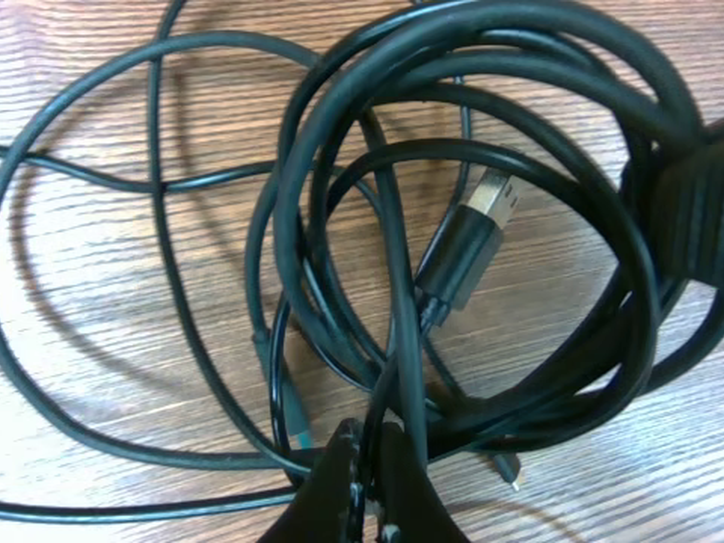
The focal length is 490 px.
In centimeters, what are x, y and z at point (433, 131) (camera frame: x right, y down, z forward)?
(2.6, -4.9, 17.3)

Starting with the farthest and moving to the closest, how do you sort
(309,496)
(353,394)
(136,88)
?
(353,394) > (136,88) > (309,496)

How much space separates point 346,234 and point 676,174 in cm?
11.3

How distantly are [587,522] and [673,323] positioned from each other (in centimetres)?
9.2

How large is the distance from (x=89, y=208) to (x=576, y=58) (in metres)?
0.139

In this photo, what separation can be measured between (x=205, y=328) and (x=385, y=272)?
63 mm

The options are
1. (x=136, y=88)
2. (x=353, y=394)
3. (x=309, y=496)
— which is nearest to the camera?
(x=309, y=496)

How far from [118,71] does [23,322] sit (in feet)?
0.261

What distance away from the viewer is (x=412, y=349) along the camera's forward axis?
0.095 m

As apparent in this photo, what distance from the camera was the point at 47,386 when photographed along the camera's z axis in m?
0.151

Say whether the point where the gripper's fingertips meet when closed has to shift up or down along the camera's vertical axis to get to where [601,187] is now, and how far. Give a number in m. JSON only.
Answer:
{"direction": "up", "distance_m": 0.047}

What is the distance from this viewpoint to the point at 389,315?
0.170 m

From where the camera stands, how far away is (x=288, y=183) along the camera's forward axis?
89 mm

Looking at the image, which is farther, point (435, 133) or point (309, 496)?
point (435, 133)

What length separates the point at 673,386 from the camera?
0.207 metres

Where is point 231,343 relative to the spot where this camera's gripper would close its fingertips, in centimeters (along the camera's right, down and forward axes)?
(-4.5, -1.0, 6.7)

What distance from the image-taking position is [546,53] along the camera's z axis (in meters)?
0.073

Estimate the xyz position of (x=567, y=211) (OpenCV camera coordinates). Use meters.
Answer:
(0.080, -0.023, 0.188)

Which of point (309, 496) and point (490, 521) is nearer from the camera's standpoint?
point (309, 496)

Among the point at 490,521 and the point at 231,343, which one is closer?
the point at 231,343

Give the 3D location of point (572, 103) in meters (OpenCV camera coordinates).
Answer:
(0.081, -0.065, 0.185)

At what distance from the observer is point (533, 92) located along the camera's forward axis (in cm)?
18.1

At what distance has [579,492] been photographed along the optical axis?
0.200m

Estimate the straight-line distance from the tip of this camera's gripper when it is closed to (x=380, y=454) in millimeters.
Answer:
19

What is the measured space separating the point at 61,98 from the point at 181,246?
5.3cm

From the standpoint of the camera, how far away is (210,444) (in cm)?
16.3

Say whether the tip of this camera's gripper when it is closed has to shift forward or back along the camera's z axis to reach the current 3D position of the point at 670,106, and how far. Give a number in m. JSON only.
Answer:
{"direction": "back", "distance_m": 0.025}
